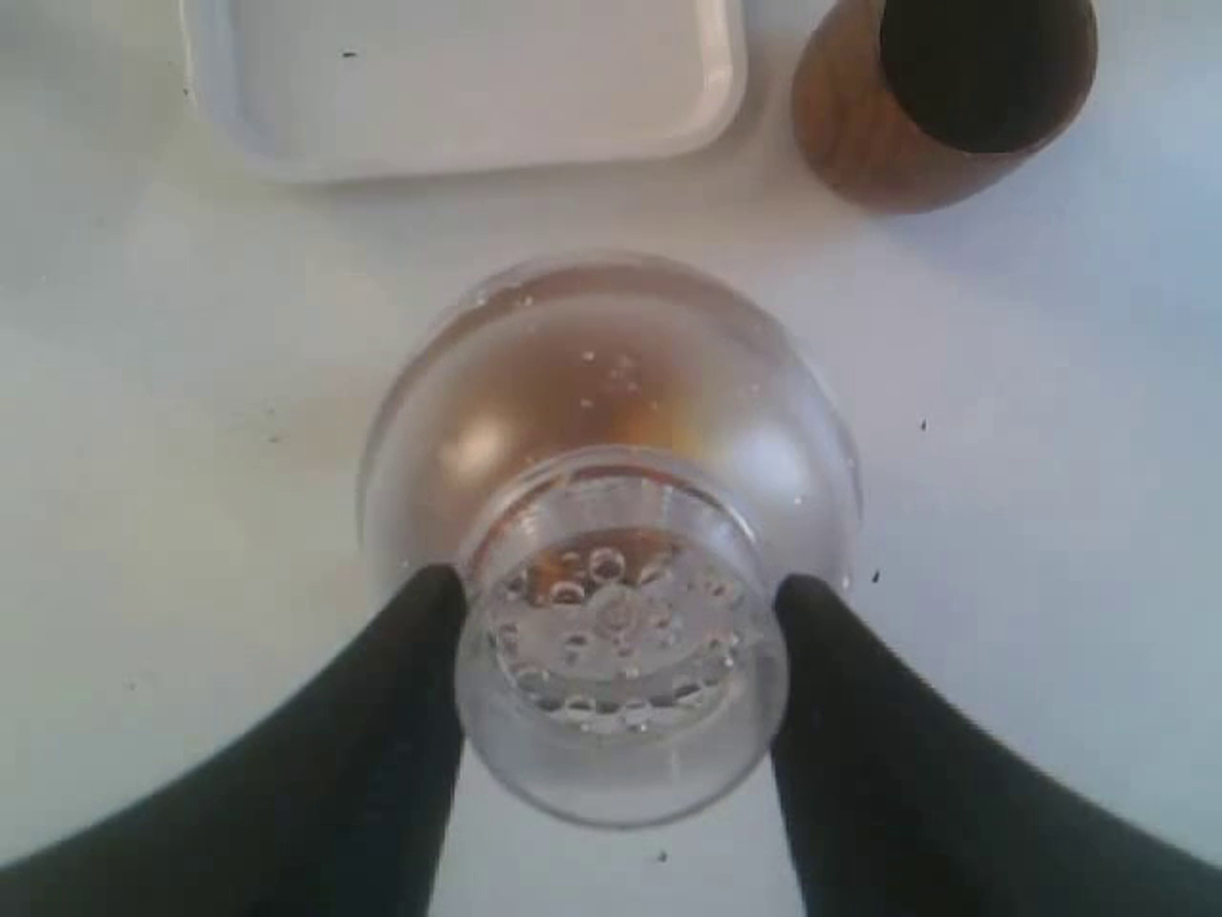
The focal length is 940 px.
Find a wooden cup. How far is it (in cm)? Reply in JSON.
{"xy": [923, 96], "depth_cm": 25.8}
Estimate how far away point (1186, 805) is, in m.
0.348
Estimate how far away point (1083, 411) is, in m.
0.342
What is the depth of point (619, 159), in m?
0.320
